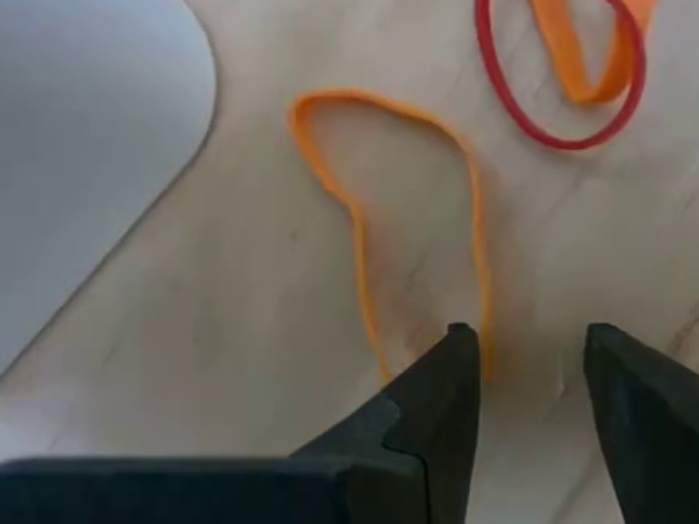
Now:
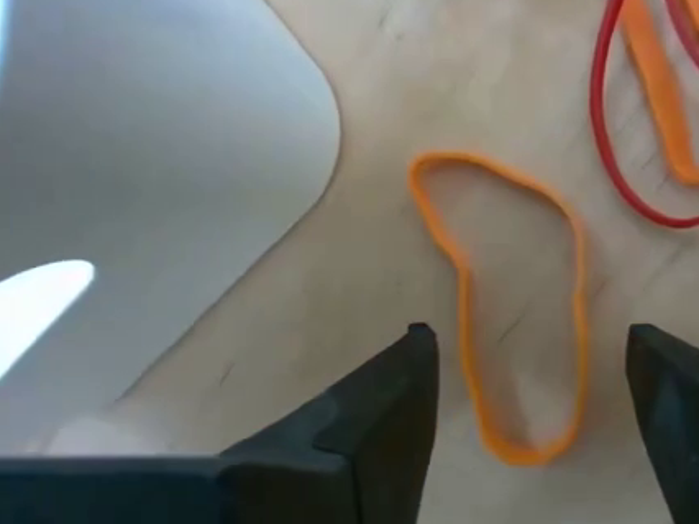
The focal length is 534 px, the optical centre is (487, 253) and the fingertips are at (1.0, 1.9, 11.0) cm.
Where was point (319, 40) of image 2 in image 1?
out of view
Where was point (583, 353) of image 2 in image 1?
[486, 297]
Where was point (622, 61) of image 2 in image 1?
out of view
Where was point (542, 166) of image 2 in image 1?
[433, 98]
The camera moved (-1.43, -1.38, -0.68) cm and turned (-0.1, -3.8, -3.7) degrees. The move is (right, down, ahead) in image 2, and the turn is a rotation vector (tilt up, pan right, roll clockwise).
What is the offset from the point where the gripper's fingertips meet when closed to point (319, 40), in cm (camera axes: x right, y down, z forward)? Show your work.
Same point in image 1: out of view, so can't triangulate
Estimated depth ≈ 13.0 cm
Right of the camera = (x − centre x) × depth ÷ focal length = (319 − 487) × 13.0 ÷ 534 = -4.1 cm
Down from the camera = (y − centre y) × depth ÷ focal length = (40 − 253) × 13.0 ÷ 534 = -5.2 cm
From the fingertips = (right, down, depth) − fingertips = (-4.1, -5.2, 13.0) − (1.0, 1.9, 11.0) = (-5.1, -7.1, 2.0) cm
Would closing now pinch that exact spot? no
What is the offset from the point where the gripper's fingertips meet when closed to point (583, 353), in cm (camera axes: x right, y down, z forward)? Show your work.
Same point in image 1: (486, 297)
Lens distortion: small
Corrected for the turn = (486, 297) rotated by (0.1, 3.8, 3.7) degrees = (519, 297)
Disparity in x = 519 − 583 = -64 px
Pixels from centre = 519 − 487 = 32 px
Depth = (focal length × move right − pixels from centre × move ahead) ÷ disparity = (534 × (-1.43) − 32 × (-0.68)) ÷ (-64) = (-763.62 − (-21.76)) ÷ (-64) = -741.86 ÷ (-64) = 11.6 cm
Right of the camera = (x − centre x) × depth ÷ focal length = (583 − 487) × 11.6 ÷ 534 = 2.1 cm
Down from the camera = (y − centre y) × depth ÷ focal length = (353 − 253) × 11.6 ÷ 534 = 2.2 cm
From the fingertips = (right, down, depth) − fingertips = (2.1, 2.2, 11.6) − (1.0, 1.9, 11.0) = (1.1, 0.3, 0.6) cm
Would closing now pinch that exact spot? maybe
